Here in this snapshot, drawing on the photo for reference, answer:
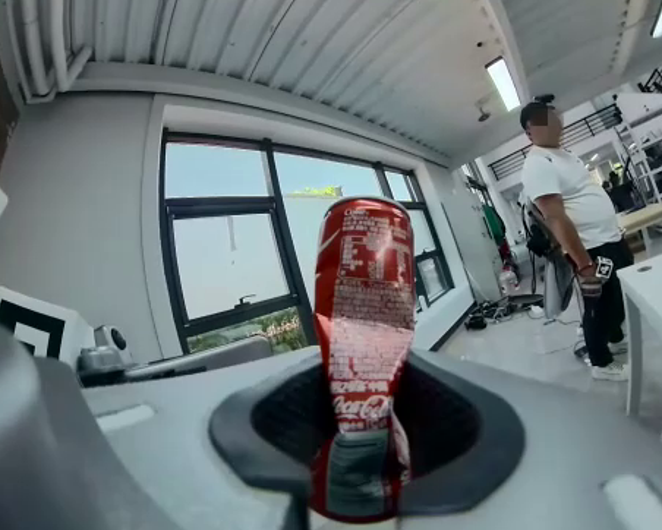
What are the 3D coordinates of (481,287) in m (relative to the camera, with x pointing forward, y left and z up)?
(2.876, -2.250, -0.396)

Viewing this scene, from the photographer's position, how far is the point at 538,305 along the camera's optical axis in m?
1.905

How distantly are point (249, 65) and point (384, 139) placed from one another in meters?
1.862

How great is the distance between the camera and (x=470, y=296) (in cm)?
303.7

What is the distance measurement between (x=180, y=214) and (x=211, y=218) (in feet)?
0.740

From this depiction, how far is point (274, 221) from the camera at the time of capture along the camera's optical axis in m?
1.866

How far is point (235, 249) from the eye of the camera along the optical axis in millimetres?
1655

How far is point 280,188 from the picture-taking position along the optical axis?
2.025 meters

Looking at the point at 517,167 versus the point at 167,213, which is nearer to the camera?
the point at 167,213

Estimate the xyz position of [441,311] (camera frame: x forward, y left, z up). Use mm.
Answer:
(2463, -1325, -591)

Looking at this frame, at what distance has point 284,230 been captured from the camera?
6.090 feet

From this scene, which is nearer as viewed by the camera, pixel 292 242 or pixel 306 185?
pixel 292 242

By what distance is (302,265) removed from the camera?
1.983 meters

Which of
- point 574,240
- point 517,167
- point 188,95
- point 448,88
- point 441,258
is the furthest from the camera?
point 517,167

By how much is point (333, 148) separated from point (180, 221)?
177.1cm

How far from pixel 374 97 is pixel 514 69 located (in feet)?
5.401

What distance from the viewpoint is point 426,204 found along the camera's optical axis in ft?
11.083

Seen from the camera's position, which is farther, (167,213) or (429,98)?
(429,98)

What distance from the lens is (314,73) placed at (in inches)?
61.67

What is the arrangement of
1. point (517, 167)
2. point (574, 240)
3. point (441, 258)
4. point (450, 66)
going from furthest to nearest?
1. point (517, 167)
2. point (441, 258)
3. point (450, 66)
4. point (574, 240)

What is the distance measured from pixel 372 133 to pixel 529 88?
2.560 m

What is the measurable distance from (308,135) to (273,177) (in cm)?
60.8

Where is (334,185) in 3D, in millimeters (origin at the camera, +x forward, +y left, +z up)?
(2446, -27, 917)
